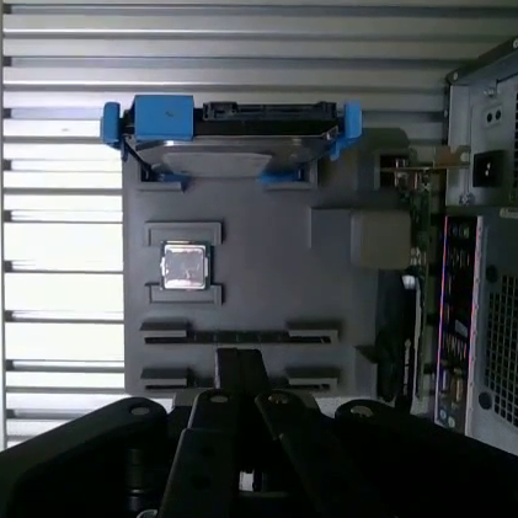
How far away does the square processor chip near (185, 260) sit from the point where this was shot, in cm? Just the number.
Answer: 36
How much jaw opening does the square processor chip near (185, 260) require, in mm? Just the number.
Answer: 35
